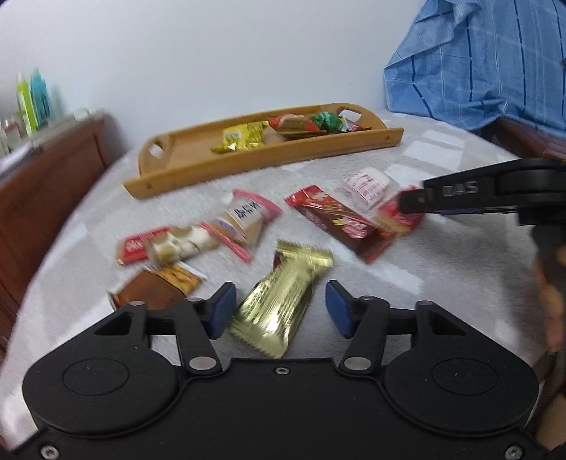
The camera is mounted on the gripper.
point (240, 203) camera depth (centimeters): 20.7
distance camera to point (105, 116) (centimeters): 56.6
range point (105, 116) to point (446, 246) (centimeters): 79.5
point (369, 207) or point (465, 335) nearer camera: point (465, 335)
